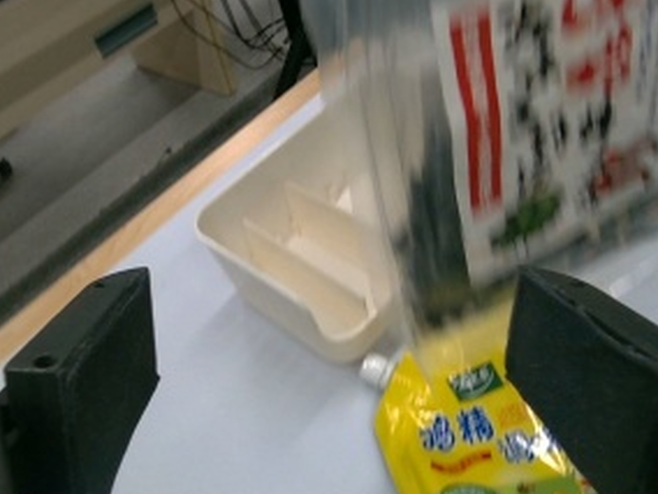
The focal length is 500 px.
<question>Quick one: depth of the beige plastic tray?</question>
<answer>Approx. 17.5 inches</answer>
